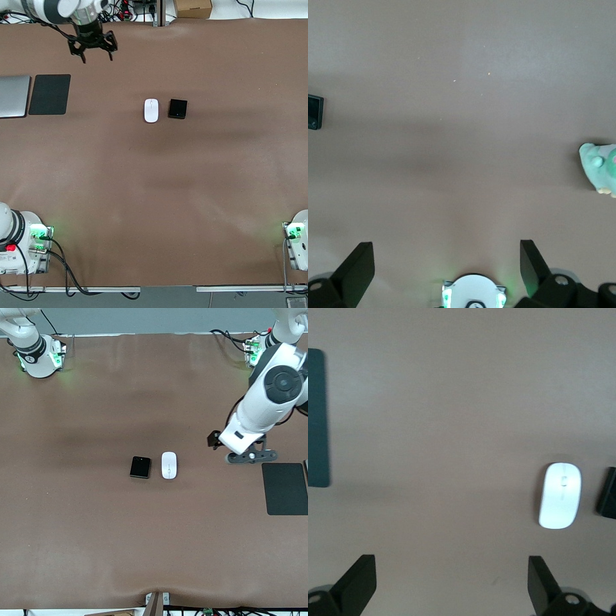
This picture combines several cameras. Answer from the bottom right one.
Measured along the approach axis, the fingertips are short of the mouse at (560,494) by 240 mm.
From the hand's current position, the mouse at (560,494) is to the right.
